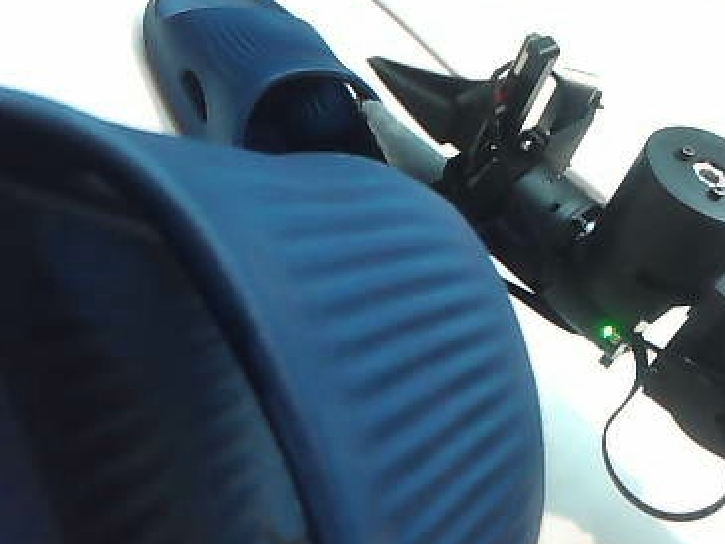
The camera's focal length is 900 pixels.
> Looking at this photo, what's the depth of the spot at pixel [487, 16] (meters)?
0.710 m
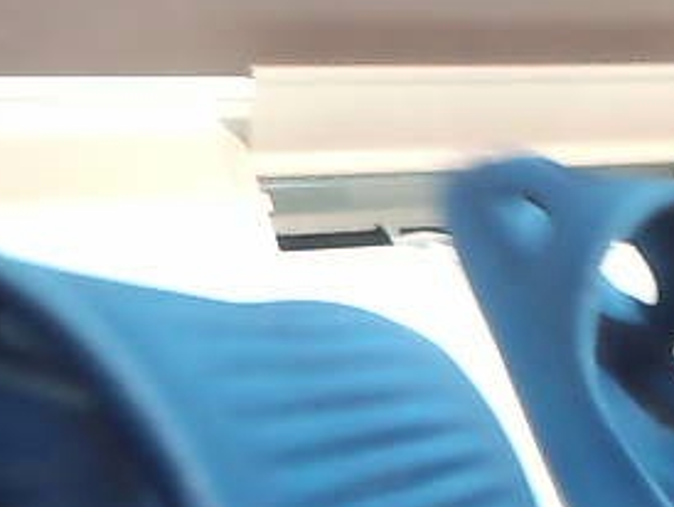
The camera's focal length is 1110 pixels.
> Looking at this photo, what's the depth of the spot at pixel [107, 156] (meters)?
0.680 m
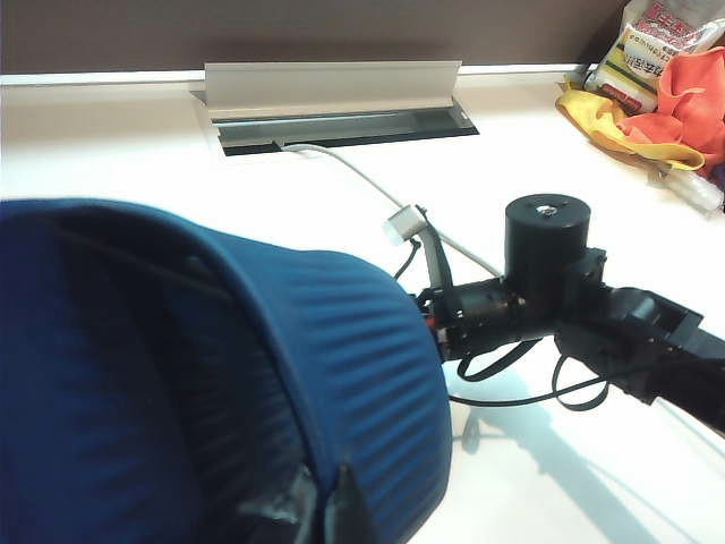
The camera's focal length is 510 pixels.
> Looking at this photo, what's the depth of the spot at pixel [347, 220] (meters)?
0.592 m
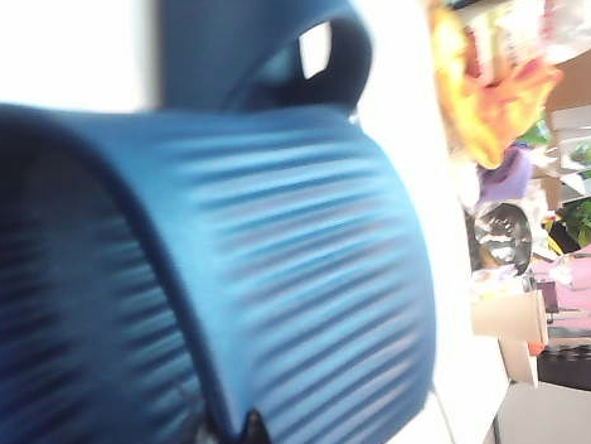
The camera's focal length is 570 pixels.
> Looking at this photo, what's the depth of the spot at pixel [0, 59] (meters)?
0.175 m
